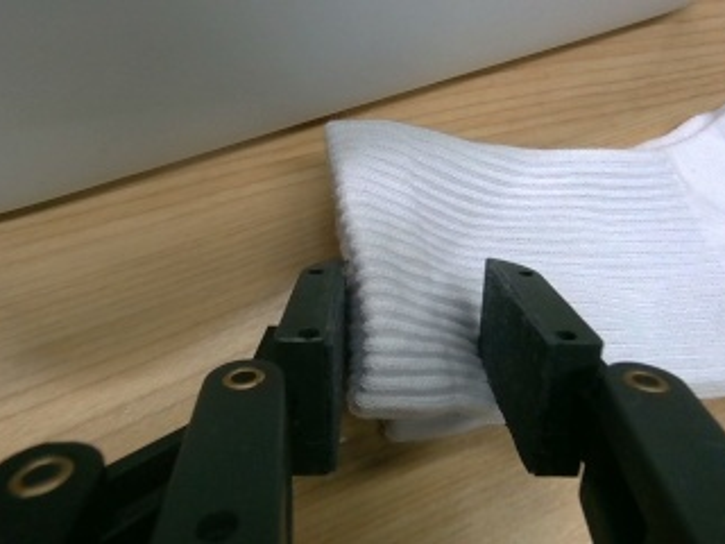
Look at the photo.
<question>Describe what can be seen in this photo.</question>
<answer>A white, ribbed piece of knitted fabric that looks like a sock lies on a wood-grain surface. The two dark fingers of a gripper are open on either side of its near edge. A plain, pale grey object runs along the top of the view.</answer>
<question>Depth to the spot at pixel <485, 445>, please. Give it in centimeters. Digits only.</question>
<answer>15.8</answer>
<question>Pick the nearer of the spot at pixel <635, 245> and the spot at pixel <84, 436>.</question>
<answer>spot at pixel <84, 436></answer>
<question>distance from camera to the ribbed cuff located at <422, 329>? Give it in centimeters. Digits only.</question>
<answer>11.7</answer>
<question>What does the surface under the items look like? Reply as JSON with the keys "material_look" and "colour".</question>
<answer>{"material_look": "wood grain", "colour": "light brown"}</answer>
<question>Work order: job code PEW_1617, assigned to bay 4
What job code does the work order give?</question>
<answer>PEW_1617</answer>
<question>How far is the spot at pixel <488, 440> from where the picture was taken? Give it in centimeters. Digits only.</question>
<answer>16.0</answer>
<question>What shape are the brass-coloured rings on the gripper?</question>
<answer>Round</answer>
